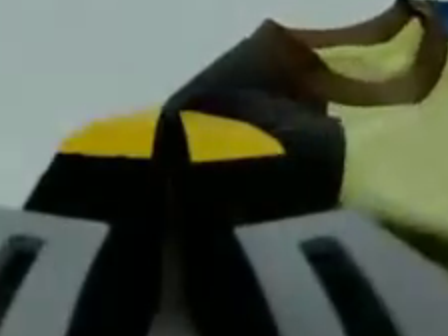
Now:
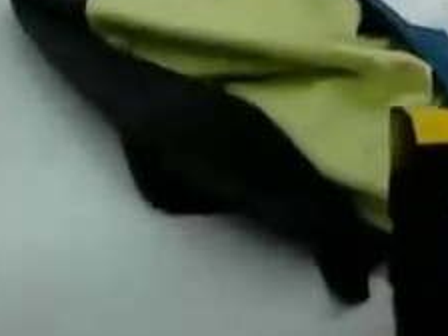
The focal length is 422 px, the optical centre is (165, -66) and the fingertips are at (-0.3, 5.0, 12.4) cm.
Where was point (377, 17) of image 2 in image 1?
out of view
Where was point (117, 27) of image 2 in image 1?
[383, 222]
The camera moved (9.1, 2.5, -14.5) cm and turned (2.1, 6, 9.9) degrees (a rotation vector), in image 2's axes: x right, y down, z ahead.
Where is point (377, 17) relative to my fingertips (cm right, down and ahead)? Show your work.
Match in image 1: out of view, so can't triangulate
Depth ≈ 24.9 cm
Right of the camera ≈ 13.9 cm
Down from the camera ≈ 5.4 cm
Offset = (right, down, depth) - fingertips = (13.9, 5.4, 24.9) - (-0.3, 5.0, 12.4) = (14.2, 0.4, 12.5) cm
If I closed now, would that point be between the fingertips? no
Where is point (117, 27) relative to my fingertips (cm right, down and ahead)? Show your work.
Match in image 1: (383, 222)
Lens distortion: too large to triangulate
Depth ≈ 24.2 cm
Right of the camera = (x - centre x) · depth / focal length = (117 - 165) · 24.2 / 422 = -2.8 cm
Down from the camera = (y - centre y) · depth / focal length = (27 - (-66)) · 24.2 / 422 = 5.3 cm
Offset = (right, down, depth) - fingertips = (-2.8, 5.3, 24.2) - (-0.3, 5.0, 12.4) = (-2.5, 0.3, 11.8) cm
If I closed now, would that point be between the fingertips? no
